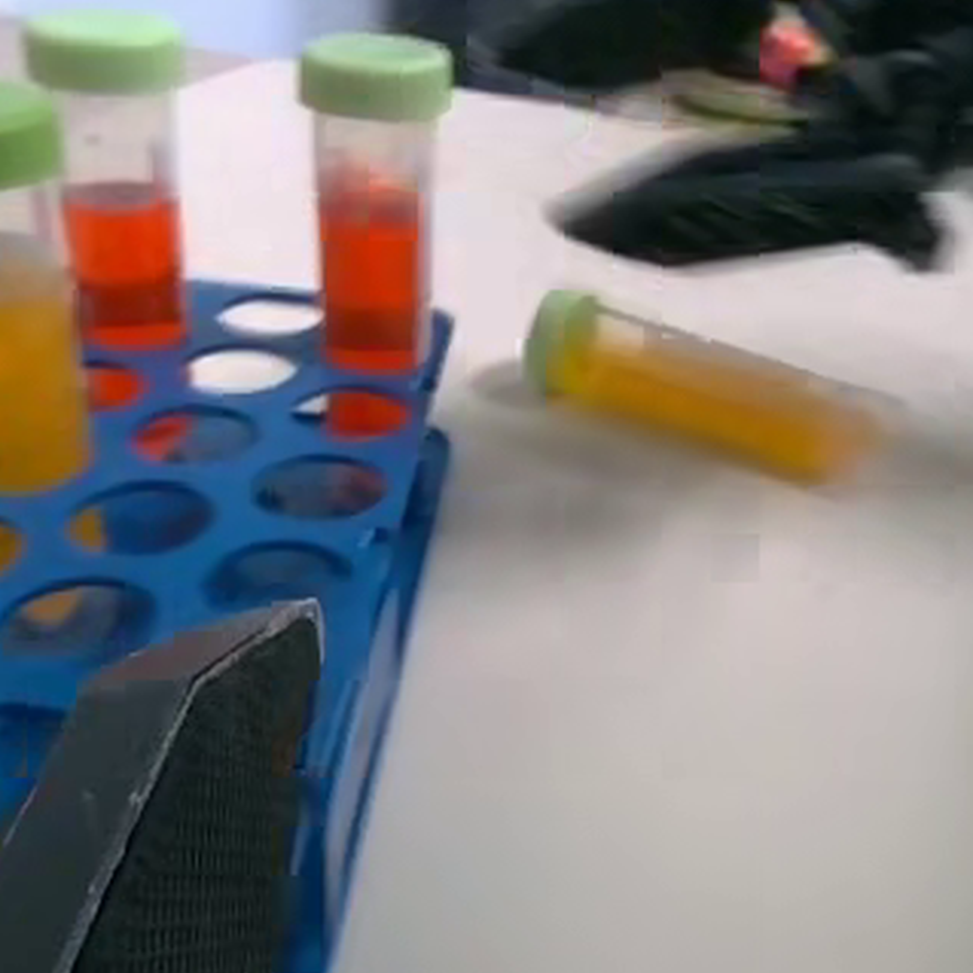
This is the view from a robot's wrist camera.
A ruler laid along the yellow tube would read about 11.0 centimetres.
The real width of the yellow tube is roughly 3.3 centimetres.
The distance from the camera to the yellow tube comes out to 37.0 centimetres.
